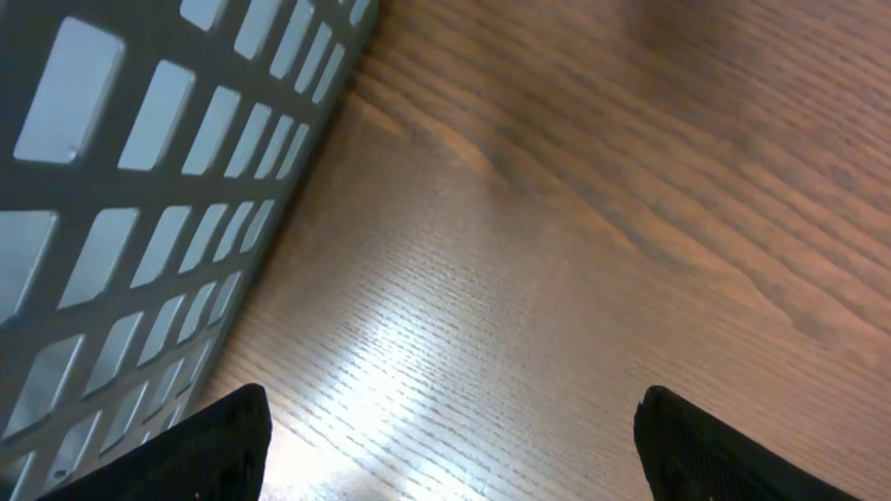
Q: I need to point straight at the grey plastic basket near (127, 183). How much left/right, how much up/down?
A: left by 2.9 in / up by 1.6 in
Q: The grey plastic basket near (127, 183): how far in front of the fingers, along the direction the hand points?
A: 1.1 in
